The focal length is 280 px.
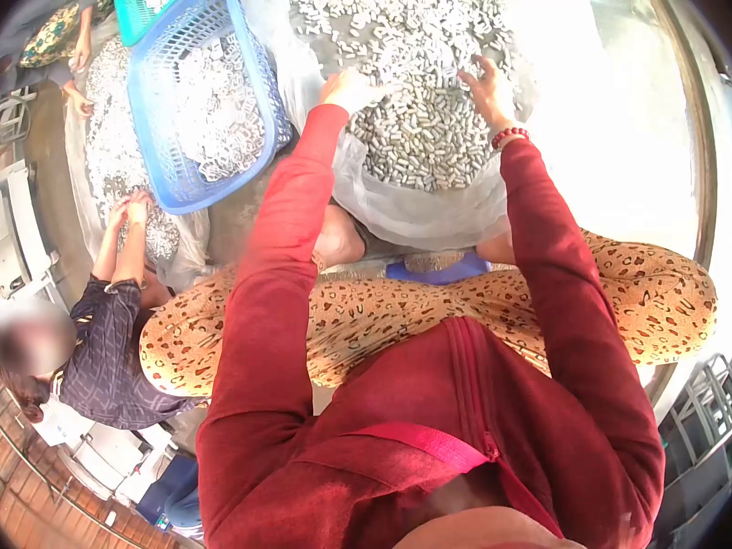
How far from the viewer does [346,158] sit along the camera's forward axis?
469mm

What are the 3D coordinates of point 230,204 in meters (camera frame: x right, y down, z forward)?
(-0.354, -0.184, 0.660)

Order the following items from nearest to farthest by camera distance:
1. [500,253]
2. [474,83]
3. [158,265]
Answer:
1. [474,83]
2. [500,253]
3. [158,265]

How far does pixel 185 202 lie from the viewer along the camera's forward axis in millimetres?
495

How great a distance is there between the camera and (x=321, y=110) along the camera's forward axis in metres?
0.299

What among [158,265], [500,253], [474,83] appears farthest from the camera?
[158,265]

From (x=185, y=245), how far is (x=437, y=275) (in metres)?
0.632

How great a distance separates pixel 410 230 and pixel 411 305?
0.138m

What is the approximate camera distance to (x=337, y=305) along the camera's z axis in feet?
1.289

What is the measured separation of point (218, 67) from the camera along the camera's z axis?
1.421 feet

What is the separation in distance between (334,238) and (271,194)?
7.54 inches

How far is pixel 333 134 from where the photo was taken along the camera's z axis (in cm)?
31.2

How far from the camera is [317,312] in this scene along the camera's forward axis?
1.233 ft

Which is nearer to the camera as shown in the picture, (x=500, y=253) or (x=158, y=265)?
(x=500, y=253)

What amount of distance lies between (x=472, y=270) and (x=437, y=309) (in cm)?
16.3

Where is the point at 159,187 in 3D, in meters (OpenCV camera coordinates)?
(-0.445, -0.193, 0.466)

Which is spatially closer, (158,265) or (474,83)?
(474,83)

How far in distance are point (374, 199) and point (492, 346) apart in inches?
12.72

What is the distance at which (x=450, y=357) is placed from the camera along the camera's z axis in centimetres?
22.4

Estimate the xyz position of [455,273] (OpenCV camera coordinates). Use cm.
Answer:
(16.6, -0.2, 50.5)

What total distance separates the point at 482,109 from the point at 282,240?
0.322 metres

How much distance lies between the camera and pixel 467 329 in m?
0.240
